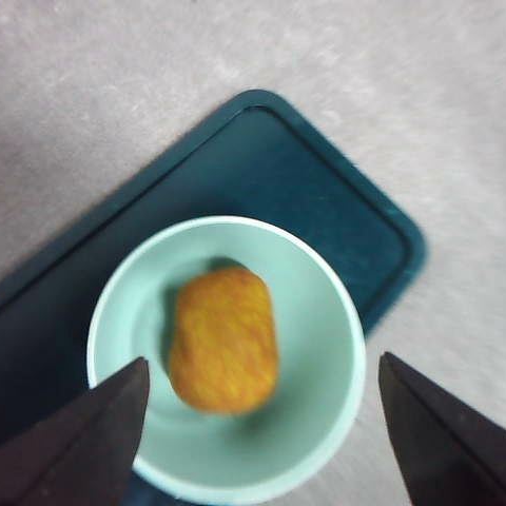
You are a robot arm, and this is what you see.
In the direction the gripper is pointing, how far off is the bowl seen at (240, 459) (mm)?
69
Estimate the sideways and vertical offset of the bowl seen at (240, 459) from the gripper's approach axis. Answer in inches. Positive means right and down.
(-0.5, 3.7)
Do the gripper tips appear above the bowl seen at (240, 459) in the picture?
yes
